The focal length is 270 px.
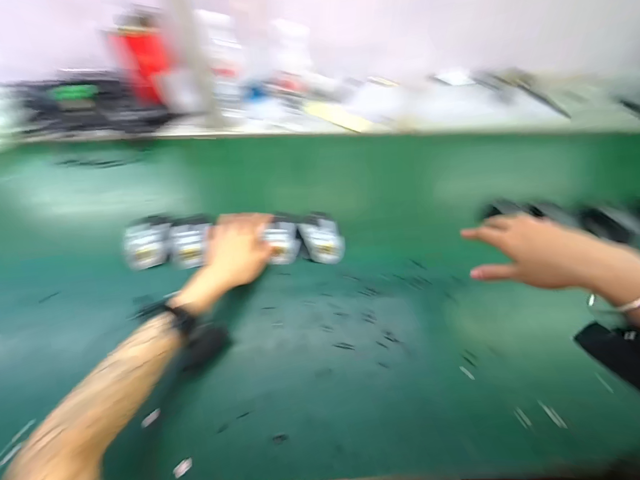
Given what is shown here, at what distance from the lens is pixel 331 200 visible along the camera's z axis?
0.820m

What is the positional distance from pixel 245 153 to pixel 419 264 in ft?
1.983

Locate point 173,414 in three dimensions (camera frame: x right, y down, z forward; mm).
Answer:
(-193, 231, 362)

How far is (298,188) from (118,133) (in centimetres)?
49.1

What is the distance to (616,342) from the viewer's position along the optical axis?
265mm

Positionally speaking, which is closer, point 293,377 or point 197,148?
point 293,377

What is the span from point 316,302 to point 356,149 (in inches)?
18.22

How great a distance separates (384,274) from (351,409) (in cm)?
41.2

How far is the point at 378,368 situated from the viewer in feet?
1.297

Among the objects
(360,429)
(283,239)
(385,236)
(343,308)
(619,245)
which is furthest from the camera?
(385,236)

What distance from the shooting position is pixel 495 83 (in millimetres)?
887

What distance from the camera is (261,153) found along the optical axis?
2.795 ft

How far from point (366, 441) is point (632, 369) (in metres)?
0.291

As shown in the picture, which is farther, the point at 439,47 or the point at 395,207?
the point at 439,47

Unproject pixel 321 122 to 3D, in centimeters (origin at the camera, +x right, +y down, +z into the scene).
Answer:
(0.3, -33.8, 79.0)

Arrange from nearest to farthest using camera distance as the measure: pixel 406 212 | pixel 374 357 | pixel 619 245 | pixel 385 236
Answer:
pixel 619 245 < pixel 374 357 < pixel 406 212 < pixel 385 236

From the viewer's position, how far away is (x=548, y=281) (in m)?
0.276

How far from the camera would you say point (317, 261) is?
495 millimetres

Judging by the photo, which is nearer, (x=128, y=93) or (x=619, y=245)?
(x=619, y=245)

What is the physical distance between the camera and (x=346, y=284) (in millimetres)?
474

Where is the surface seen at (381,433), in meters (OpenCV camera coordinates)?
(0.082, 0.254, 0.361)

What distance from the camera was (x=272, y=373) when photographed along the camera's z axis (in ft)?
1.296

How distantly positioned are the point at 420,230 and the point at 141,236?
1.872ft
